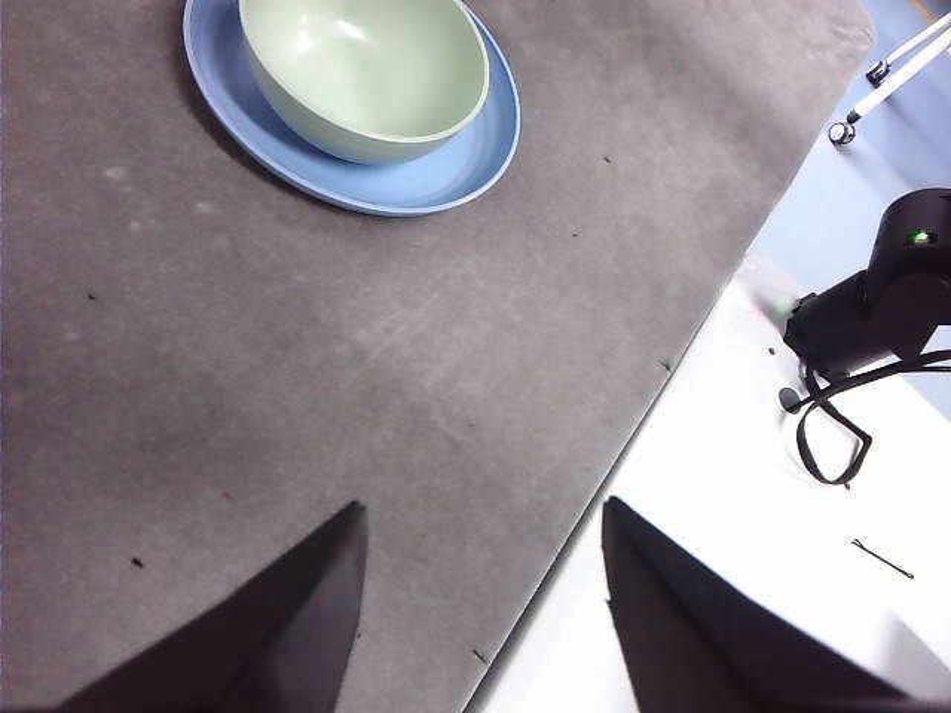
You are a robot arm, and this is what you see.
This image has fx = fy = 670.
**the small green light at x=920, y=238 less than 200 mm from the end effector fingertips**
no

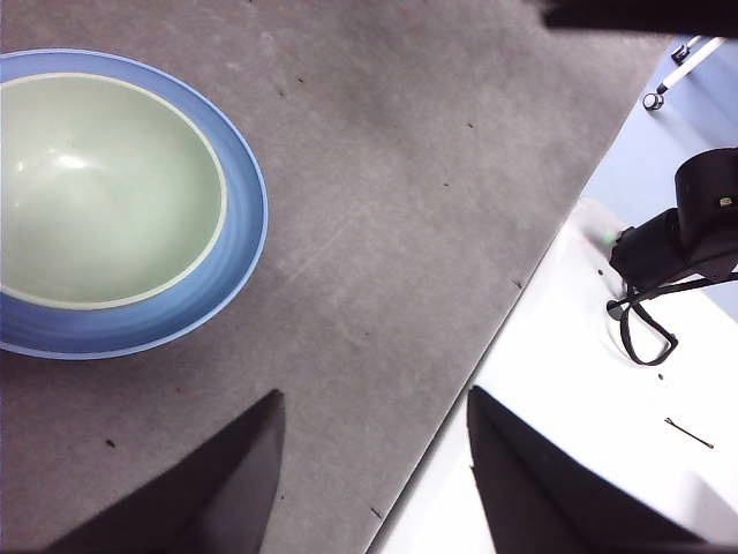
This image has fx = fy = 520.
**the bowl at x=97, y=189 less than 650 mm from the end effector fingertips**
yes

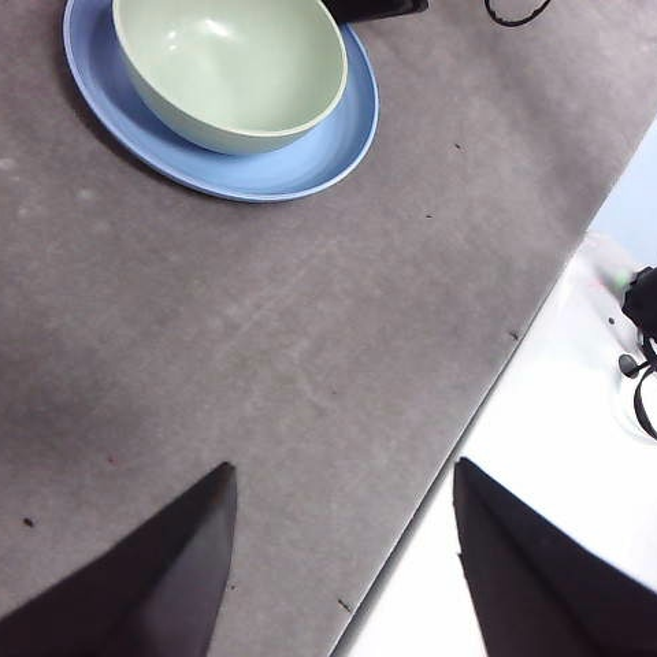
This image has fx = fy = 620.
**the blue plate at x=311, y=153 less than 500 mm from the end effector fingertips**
yes

